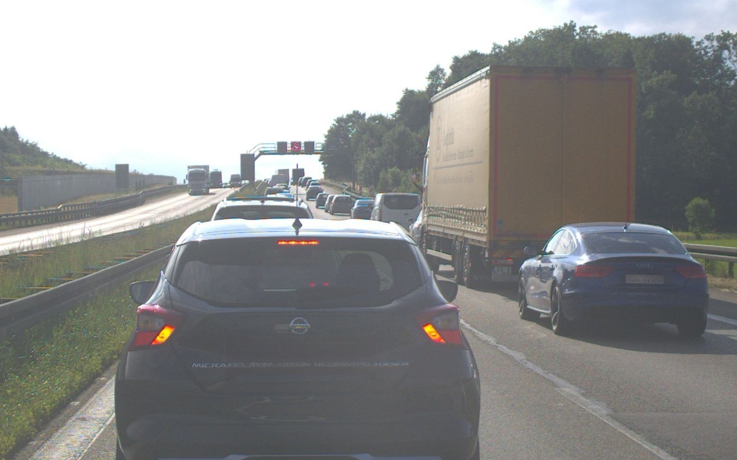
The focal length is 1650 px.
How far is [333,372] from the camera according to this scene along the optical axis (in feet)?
24.7

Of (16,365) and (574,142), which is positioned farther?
(574,142)

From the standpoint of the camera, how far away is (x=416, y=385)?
24.8 feet

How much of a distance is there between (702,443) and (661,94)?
1813 cm

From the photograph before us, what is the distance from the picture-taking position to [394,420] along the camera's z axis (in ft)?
24.3

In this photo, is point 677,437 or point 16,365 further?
point 16,365

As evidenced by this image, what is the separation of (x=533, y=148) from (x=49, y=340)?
15.0m

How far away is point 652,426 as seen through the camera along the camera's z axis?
460 inches

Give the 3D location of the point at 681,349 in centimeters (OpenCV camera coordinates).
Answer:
(351, 133, 1852)

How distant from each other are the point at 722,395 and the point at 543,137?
15.0m

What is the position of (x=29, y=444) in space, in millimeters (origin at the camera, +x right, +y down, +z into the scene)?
(-2135, 1348, 10375)

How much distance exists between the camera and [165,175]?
25.1ft

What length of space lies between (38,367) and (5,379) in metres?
1.14

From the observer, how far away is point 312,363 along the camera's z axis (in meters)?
7.45

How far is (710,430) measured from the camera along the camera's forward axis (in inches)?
450

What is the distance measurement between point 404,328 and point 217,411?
933 millimetres

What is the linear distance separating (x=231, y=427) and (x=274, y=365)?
1.11 ft

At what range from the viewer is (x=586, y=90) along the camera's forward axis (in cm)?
2846

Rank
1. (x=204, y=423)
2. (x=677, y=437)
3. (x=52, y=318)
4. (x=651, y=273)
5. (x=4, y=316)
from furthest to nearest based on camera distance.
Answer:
(x=651, y=273) → (x=52, y=318) → (x=4, y=316) → (x=677, y=437) → (x=204, y=423)

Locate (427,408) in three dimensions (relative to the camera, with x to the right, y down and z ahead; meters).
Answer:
(0.27, 0.81, 7.51)

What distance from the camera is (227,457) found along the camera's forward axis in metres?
7.41

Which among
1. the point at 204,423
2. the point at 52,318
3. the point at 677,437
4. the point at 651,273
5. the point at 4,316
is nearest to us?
the point at 204,423
